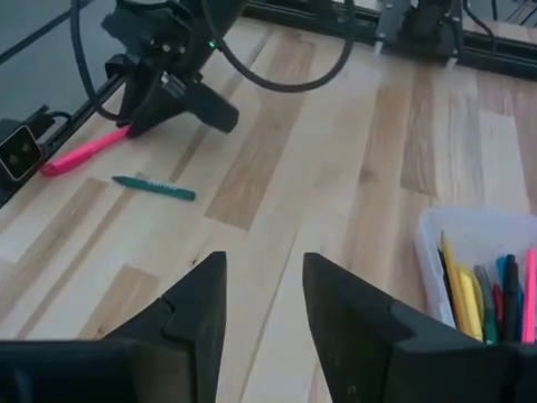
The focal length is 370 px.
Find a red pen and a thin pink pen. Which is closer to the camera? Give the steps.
Red pen: at (57, 167), depth ≈ 37.6 cm
Thin pink pen: at (529, 284), depth ≈ 29.6 cm
Comparison: 29.6 < 37.6
Answer: thin pink pen
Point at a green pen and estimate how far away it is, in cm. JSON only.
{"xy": [167, 189], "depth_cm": 36.8}
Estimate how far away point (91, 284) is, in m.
0.308
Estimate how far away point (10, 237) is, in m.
0.332
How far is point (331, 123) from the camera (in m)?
0.450
